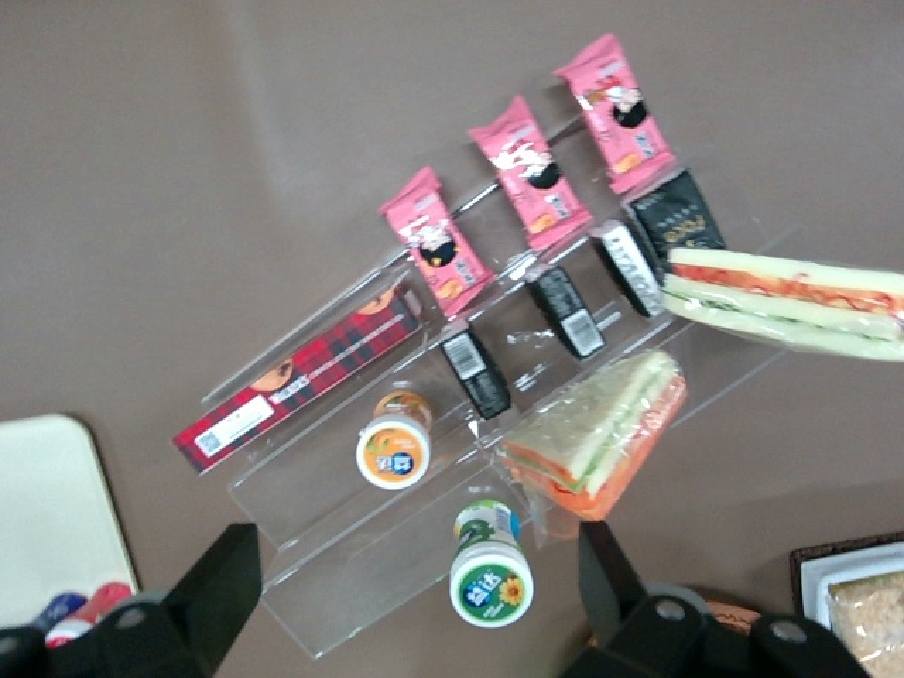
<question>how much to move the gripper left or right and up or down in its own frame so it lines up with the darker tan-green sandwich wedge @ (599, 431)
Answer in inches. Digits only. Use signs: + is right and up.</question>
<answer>(3.8, -1.1)</answer>
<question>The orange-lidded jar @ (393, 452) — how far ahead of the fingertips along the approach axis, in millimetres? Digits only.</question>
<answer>245</answer>
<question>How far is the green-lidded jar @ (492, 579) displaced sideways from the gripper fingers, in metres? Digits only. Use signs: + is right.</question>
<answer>0.031</answer>
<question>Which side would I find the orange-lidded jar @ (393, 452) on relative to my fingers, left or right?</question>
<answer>left</answer>
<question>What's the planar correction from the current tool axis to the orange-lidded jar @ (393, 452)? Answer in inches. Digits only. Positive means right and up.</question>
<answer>(-1.6, -2.5)</answer>
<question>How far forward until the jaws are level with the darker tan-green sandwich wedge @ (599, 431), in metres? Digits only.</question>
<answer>0.181</answer>
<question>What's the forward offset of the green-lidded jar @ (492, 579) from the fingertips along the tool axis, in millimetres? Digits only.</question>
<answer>190</answer>
